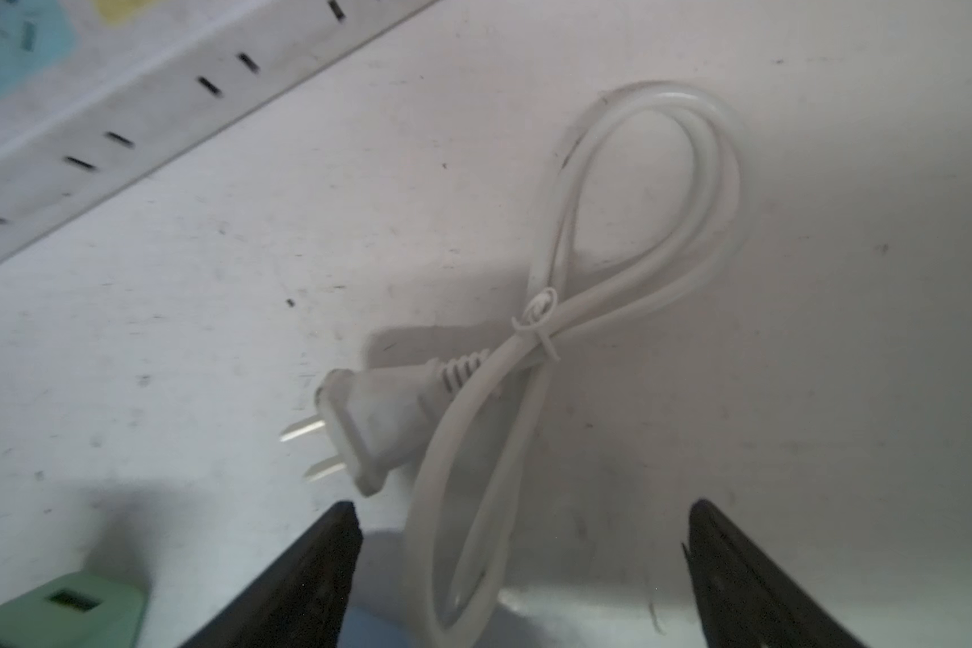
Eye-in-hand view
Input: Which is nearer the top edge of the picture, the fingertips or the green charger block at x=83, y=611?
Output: The fingertips are closer to the top edge than the green charger block at x=83, y=611.
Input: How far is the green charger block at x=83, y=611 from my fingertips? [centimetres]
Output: About 12.2cm.
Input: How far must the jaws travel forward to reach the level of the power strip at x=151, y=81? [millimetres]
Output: It's 54mm.
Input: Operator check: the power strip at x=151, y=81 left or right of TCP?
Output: For the power strip at x=151, y=81, it's left.
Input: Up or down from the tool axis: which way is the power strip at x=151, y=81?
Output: The gripper should go up.
